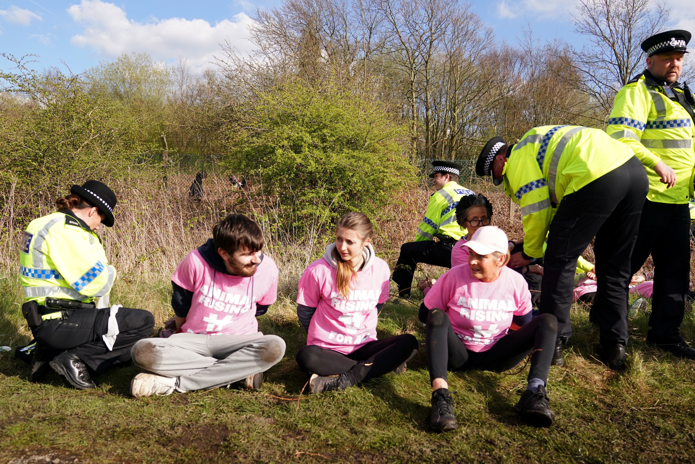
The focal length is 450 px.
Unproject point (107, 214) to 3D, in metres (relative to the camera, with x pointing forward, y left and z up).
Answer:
(3.37, 1.79, 0.13)

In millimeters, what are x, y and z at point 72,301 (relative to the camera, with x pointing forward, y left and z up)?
(3178, 1930, -488)

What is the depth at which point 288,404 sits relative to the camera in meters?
2.77

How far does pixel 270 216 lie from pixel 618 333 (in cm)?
573

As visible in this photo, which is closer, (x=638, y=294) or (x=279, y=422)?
(x=279, y=422)

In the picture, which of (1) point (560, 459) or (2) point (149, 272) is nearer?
(1) point (560, 459)

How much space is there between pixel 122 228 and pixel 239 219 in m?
4.97

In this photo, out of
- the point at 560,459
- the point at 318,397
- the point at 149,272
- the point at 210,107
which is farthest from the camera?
the point at 210,107

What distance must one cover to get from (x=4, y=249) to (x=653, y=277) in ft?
26.7

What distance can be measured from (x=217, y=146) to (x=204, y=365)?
61.6 feet

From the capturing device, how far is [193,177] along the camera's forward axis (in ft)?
38.2

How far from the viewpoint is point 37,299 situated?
3080mm

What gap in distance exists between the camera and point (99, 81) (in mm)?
25625

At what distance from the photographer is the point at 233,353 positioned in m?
2.99

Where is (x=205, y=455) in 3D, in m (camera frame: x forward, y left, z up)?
(2.22, 0.70, -1.09)

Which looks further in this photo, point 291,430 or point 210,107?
point 210,107

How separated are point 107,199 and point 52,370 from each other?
1.30 metres

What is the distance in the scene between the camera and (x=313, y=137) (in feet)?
27.0

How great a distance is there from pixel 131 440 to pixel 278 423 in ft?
2.48

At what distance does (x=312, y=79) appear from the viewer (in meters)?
13.5

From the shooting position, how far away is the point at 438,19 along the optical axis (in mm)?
20516

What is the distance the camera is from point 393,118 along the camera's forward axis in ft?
47.9

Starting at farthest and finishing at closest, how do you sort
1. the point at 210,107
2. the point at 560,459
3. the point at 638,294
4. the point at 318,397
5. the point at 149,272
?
the point at 210,107, the point at 149,272, the point at 638,294, the point at 318,397, the point at 560,459
